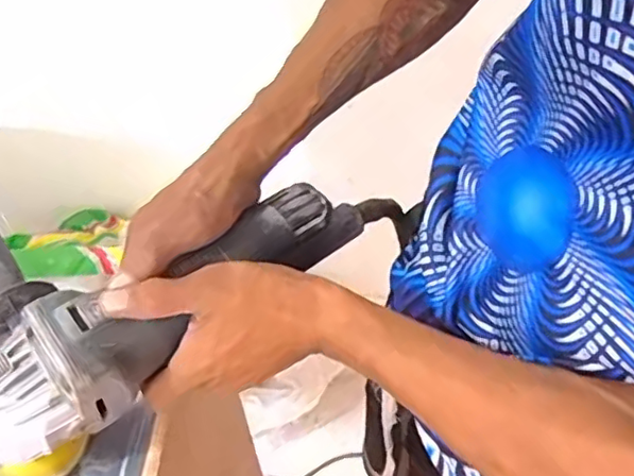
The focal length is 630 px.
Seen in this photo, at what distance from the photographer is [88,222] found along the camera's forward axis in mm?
1379

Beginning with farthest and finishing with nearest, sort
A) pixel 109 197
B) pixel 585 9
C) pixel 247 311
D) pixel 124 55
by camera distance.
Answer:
pixel 109 197, pixel 124 55, pixel 247 311, pixel 585 9

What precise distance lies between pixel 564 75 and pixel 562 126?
0.03 metres

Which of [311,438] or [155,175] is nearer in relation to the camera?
[311,438]

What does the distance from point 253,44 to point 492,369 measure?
151.0 cm

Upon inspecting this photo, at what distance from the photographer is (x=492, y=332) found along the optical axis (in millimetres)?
365

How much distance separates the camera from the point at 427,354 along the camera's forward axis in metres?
0.34

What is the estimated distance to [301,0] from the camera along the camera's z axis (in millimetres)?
1673

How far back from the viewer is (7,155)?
141.3cm

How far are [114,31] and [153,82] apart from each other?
221mm

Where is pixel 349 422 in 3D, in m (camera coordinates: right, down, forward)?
(0.064, 0.372, 1.313)

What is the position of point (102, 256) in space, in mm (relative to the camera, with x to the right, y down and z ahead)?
(-388, 34, 1117)

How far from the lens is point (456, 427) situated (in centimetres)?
31.5

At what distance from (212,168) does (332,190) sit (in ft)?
2.84

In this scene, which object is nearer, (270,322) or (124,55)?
(270,322)

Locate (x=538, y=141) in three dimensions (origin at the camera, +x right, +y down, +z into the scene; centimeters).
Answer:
(11.5, -5.1, 33.7)

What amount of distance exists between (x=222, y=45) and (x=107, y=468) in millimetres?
1382

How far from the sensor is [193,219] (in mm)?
378

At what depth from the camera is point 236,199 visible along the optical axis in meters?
0.41

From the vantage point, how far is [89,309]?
0.35m

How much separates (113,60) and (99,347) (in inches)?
48.44

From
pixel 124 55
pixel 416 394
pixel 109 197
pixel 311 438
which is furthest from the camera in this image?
pixel 109 197

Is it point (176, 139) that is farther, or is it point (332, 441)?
point (176, 139)
